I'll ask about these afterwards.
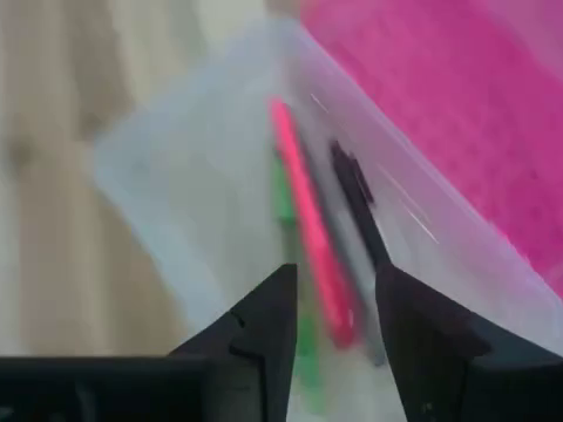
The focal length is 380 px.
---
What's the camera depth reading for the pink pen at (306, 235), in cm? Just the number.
20.2

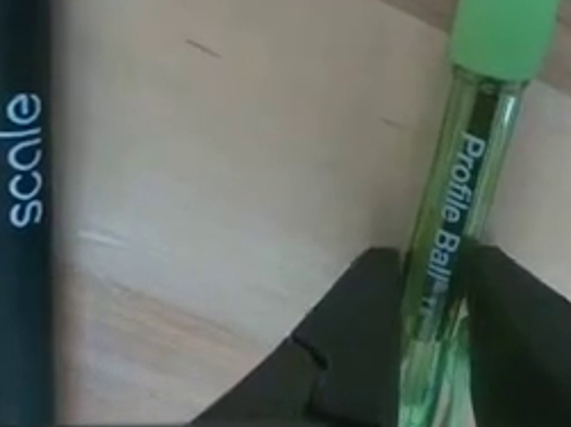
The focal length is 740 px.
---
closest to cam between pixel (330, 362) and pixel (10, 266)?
pixel (330, 362)

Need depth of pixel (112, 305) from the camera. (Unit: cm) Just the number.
11.1

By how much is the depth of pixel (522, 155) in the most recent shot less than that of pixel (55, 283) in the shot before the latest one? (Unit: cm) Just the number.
11.3

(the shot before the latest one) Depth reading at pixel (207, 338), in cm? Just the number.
6.5

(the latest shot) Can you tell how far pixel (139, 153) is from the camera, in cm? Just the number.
10.0

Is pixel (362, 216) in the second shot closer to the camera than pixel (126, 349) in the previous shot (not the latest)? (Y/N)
Y

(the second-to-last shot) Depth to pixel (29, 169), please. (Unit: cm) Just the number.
22.9

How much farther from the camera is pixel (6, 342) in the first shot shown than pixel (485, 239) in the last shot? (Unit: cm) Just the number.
10.1

